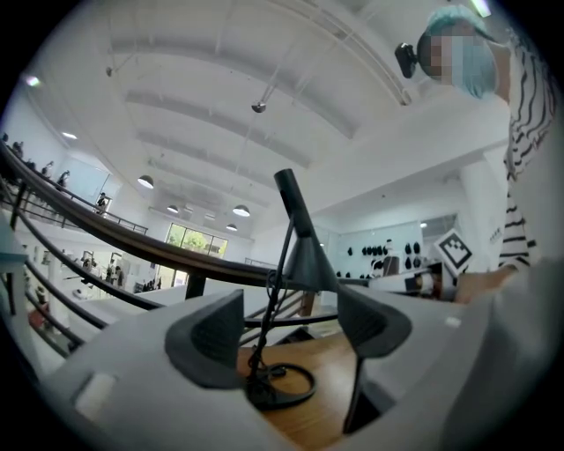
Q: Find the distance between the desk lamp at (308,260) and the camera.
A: approximately 0.27 metres
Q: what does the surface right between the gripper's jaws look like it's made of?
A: It looks like wood, with a warm brown finish.
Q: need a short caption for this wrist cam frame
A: Gripper approaching a black lamp indoors
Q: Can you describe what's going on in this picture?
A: A fisheye view shows two dark gripper fingers around a black lamp with a cone-shaped shade and a loose cord, in a big white hall with a curved railing and a person in a face mask and striped top at the upper right.
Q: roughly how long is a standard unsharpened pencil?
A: About 19 cm
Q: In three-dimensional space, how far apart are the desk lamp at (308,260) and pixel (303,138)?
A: approximately 3.39 metres
